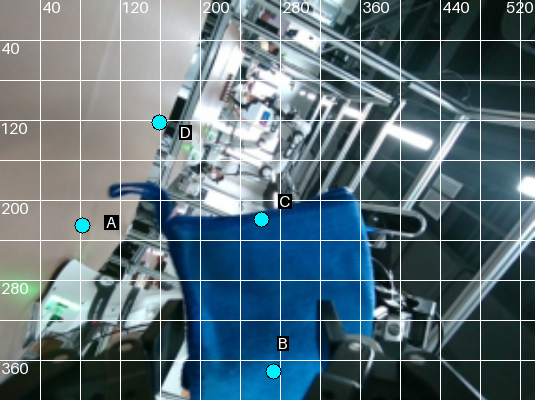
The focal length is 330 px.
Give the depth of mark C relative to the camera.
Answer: About 6.6 inches
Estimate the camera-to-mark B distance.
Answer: About 6.4 inches
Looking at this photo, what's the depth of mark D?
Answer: About 48.7 inches
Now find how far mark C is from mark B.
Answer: About 3.0 inches
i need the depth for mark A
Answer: About 34.4 inches
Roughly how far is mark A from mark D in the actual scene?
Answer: About 20.6 inches
